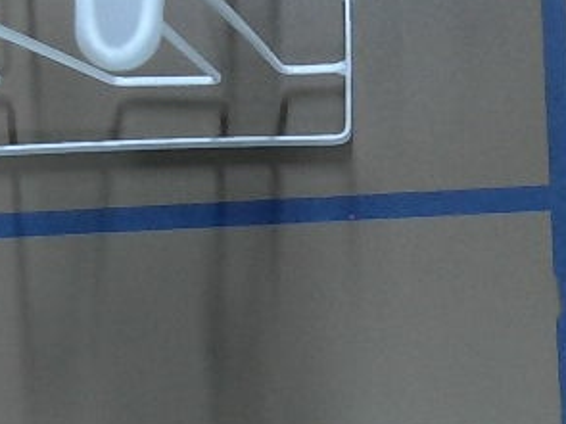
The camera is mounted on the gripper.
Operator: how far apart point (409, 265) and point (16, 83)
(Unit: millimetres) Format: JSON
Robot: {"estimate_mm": 174}
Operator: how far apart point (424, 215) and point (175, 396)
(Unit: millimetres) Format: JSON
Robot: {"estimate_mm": 121}
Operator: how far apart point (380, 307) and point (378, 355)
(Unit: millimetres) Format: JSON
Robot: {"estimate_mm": 19}
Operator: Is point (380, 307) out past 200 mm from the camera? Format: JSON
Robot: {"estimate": true}
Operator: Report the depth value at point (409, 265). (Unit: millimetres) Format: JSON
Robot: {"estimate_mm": 343}
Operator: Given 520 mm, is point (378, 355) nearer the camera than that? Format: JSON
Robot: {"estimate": true}
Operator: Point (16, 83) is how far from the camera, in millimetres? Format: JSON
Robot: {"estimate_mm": 363}
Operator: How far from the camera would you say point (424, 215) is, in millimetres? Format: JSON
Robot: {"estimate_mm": 344}
